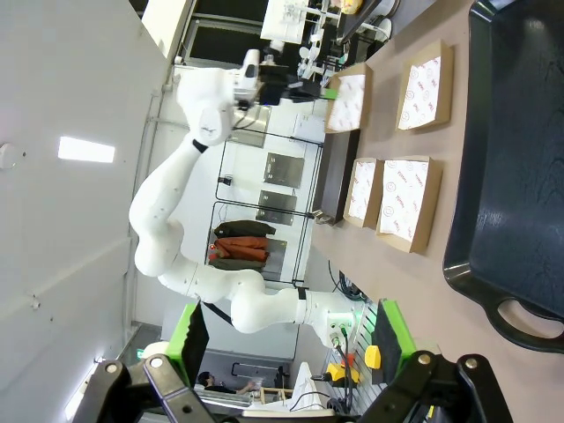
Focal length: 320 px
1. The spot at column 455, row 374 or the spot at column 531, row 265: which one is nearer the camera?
The spot at column 455, row 374, by the look of it.
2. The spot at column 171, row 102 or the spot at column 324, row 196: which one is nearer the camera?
The spot at column 324, row 196, by the look of it.
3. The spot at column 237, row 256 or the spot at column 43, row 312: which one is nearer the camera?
The spot at column 43, row 312, by the look of it.
